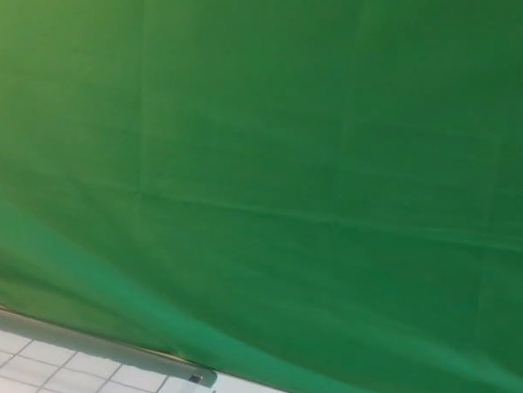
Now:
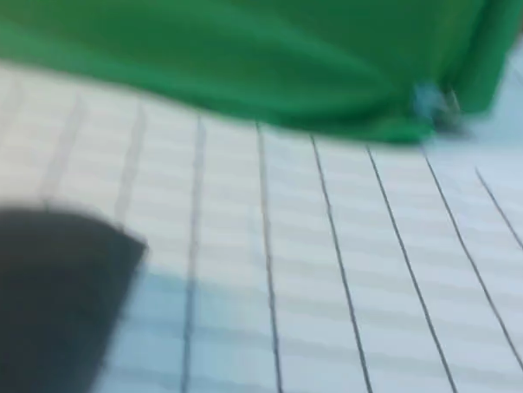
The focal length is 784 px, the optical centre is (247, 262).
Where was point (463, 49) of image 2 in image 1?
out of view
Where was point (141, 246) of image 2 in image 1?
out of view
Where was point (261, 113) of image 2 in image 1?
out of view
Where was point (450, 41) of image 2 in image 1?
out of view
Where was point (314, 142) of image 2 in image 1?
out of view
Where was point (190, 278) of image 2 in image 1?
out of view
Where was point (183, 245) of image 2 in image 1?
out of view
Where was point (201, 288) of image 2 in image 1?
out of view
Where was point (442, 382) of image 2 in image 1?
out of view
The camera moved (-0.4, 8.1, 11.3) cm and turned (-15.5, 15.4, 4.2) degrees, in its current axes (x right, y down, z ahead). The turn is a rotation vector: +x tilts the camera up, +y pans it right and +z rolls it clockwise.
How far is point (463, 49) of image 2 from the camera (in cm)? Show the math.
Match in image 1: out of view, so can't triangulate
Depth by eye ≈ 66.9 cm
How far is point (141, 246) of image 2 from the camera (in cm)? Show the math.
Match in image 1: out of view, so can't triangulate
Depth by eye ≈ 40.2 cm
